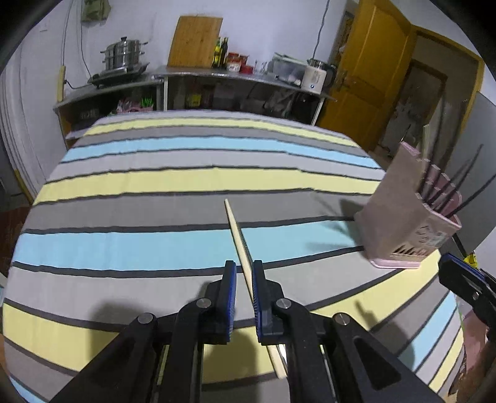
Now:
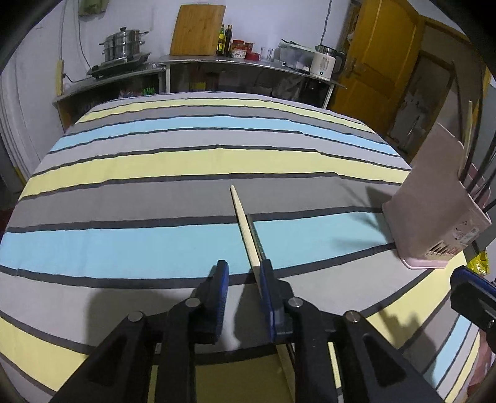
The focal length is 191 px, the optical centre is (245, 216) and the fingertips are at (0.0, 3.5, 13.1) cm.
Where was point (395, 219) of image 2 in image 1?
[366, 226]
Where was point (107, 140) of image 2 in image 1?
[118, 156]
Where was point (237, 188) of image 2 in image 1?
[230, 202]
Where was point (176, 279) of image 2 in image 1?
[184, 270]
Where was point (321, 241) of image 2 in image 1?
[297, 244]
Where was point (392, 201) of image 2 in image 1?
[363, 210]
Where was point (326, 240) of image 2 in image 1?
[301, 243]
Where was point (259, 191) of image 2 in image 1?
[247, 204]
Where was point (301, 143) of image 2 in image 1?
[284, 162]
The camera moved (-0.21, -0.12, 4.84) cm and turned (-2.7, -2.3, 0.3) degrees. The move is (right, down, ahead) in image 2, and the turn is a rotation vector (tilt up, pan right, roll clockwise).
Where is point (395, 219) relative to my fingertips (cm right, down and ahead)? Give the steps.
Match in image 1: (366, 226)
Lens distortion: too large to triangulate
Depth ~ 17.7 cm
Right of the camera ~ 18.1 cm
Down from the camera ~ 0.4 cm
Offset = (right, down, depth) - fingertips = (18.1, 0.4, 17.7) - (0.0, 3.5, 13.1) = (18.1, -3.1, 4.6) cm
Would closing now pinch that exact spot? no
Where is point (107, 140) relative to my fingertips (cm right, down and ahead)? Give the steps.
Match in image 1: (118, 156)
Lens distortion: too large to triangulate
Depth ~ 20.1 cm
Right of the camera ~ -19.5 cm
Down from the camera ~ -10.7 cm
Offset = (right, down, depth) - fingertips = (-19.5, -10.7, 20.1) - (0.0, 3.5, 13.1) = (-19.5, -14.2, 7.0) cm
Would closing now pinch that exact spot? no
